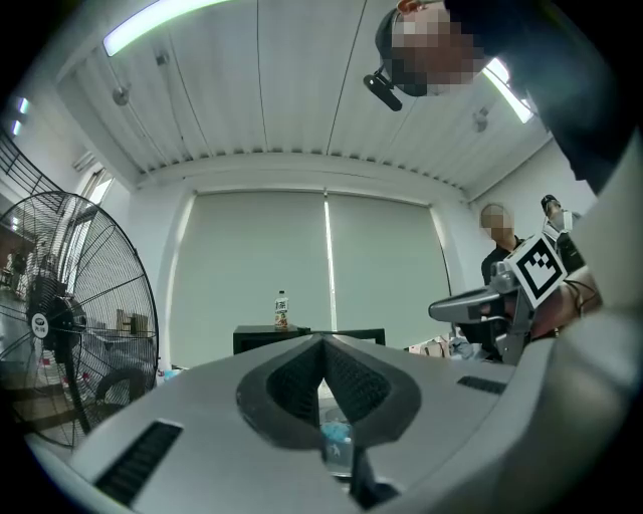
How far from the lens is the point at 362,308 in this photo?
1.633 metres

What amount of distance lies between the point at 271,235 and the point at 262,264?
36.7 centimetres

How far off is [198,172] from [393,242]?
2.873m

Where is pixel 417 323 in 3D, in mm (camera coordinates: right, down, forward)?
(1232, 842, 1674)

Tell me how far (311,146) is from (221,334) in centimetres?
246.8

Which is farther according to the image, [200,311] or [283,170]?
[283,170]

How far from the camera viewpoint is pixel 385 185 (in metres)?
2.025

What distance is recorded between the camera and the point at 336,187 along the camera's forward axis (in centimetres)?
197.8

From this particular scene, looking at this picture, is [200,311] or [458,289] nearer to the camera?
[200,311]

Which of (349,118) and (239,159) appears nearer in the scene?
(349,118)

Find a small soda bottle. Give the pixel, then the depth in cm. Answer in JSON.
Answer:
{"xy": [281, 309], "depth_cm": 89.5}

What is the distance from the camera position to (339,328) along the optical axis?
5.041 ft

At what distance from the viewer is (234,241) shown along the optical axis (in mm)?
1644

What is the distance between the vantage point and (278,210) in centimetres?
184.8

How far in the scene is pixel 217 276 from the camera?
1.496 m

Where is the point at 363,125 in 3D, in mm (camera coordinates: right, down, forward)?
(484, -1550, 1400)

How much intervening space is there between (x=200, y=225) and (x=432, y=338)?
11.253ft

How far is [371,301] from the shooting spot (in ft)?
5.482
